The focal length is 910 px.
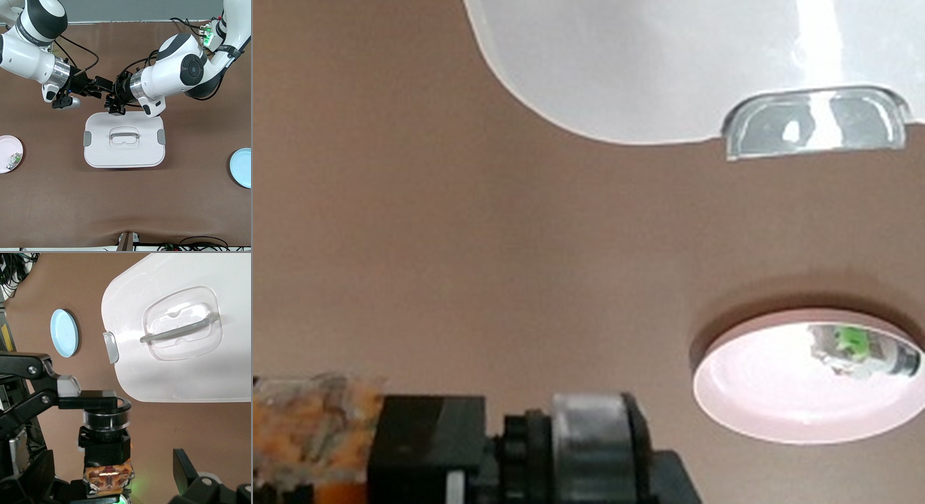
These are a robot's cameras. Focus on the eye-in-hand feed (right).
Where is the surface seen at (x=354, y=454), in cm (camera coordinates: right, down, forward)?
(-3.4, 2.9, 13.2)

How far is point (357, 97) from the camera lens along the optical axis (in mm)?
547

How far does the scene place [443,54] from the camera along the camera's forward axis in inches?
20.39

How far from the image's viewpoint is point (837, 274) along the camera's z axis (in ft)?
2.178

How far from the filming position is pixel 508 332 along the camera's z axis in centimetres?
74.9

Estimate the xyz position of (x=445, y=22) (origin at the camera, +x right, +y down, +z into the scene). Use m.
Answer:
(-0.082, -0.130, 0.499)

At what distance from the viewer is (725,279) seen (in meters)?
0.675

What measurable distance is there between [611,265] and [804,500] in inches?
16.78

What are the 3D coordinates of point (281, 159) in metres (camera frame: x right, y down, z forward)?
(-0.209, -0.063, 0.596)

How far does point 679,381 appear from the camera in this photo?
792 millimetres

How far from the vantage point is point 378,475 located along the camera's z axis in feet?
0.413

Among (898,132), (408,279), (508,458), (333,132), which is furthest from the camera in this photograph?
(408,279)

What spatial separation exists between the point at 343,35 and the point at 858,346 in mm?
429

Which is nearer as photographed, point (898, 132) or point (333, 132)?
point (898, 132)

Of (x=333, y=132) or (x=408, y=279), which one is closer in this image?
(x=333, y=132)

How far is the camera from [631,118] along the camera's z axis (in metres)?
0.343

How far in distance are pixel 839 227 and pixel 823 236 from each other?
14 mm

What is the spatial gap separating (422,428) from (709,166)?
0.463m

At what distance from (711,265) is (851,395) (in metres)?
0.192

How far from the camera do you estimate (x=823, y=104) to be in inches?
13.10

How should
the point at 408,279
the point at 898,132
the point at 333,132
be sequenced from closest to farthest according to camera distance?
1. the point at 898,132
2. the point at 333,132
3. the point at 408,279

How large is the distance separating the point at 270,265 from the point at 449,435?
0.603 metres
